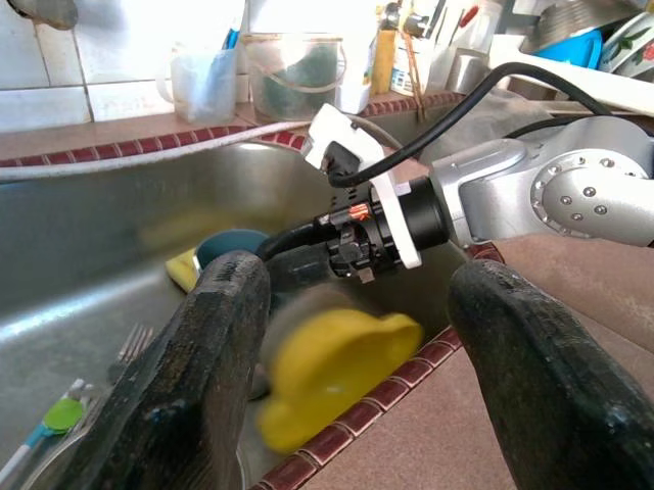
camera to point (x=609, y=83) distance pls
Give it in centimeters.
63.8 cm
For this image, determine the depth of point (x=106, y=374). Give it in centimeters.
36.5 cm
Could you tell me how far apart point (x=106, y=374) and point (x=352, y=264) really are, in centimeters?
26.4 cm
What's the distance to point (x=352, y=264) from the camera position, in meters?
0.249 m
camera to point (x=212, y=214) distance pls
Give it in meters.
0.470 m
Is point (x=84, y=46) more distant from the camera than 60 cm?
no
